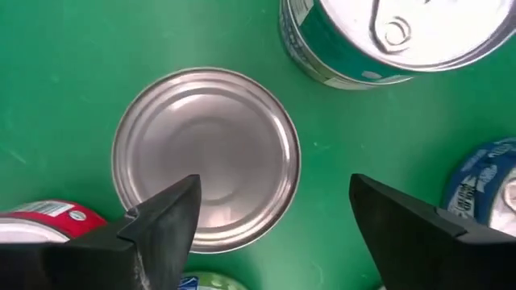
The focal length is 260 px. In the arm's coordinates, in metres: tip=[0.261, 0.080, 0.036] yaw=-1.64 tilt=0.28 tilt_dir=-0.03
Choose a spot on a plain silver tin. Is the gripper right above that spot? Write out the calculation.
Plain silver tin: pixel (206, 157)
Going straight down, the gripper lands at: (278, 177)
Gap right in the image ~ -0.037 m
Gap up in the image ~ 0.009 m
Image right, in the arm's axes = (cos(yaw), sin(yaw)) = (cos(-1.64), sin(-1.64)) = (-0.069, -0.998)
Image up, in the arm's axes = (-sin(yaw), cos(yaw)) = (0.998, -0.069)
Move = gap right * image right + gap up * image up = -0.037 * (-0.069, -0.998) + 0.009 * (0.998, -0.069) = (0.012, 0.036) m
New position = tip + move = (0.261, 0.080) + (0.012, 0.036) = (0.273, 0.116) m
Length of the move = sqrt(0.012**2 + 0.036**2) = 0.038 m
Lined up (within 0.02 m)? 0.038 >= 0.02, so no
